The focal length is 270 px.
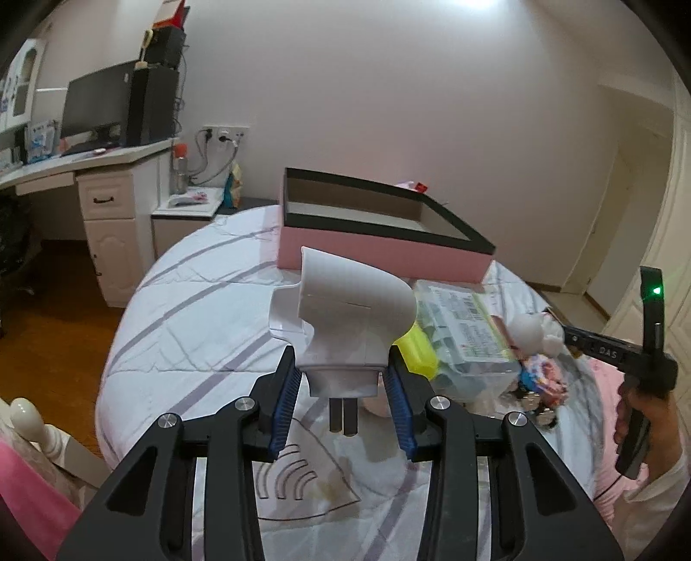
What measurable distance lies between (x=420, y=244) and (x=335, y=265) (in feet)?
0.709

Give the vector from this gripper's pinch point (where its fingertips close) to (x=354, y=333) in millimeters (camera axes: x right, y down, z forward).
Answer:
(6, -15, -27)

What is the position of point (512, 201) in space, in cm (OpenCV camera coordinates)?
(134.1, -63.8, 166.8)

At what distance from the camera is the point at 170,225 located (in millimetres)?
966

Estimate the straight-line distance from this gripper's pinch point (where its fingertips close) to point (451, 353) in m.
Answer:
0.064

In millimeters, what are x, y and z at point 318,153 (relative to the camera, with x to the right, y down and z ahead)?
(-111, -690, 1283)

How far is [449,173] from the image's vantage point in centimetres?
147.2

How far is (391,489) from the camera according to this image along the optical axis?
0.108 m

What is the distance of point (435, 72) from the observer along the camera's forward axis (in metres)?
1.081

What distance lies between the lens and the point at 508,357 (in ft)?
0.456

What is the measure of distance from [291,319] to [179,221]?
111.7cm

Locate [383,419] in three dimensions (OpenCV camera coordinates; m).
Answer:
(0.027, 0.083, 0.147)

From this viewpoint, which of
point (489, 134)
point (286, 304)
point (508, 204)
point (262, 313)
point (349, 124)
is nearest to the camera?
point (286, 304)

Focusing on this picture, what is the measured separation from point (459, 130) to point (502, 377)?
1.667 meters

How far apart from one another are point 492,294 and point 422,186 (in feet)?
4.352

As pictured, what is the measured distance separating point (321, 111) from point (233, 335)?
1.341 m

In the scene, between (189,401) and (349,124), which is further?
(349,124)

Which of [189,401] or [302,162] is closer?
[189,401]

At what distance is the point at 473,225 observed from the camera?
5.669 ft

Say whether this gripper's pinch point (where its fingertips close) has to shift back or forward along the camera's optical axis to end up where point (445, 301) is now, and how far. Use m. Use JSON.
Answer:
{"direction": "forward", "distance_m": 0.044}

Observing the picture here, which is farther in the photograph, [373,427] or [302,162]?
[302,162]

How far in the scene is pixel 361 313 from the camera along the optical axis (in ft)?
0.327

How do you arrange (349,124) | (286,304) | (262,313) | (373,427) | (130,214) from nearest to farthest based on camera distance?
(286,304), (373,427), (262,313), (130,214), (349,124)

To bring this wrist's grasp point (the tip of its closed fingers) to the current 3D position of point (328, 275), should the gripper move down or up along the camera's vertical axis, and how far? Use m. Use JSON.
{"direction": "up", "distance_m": 0.038}

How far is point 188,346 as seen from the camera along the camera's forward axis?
15.6 centimetres

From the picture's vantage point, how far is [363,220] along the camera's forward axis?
0.432m

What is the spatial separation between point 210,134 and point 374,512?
148.6 cm
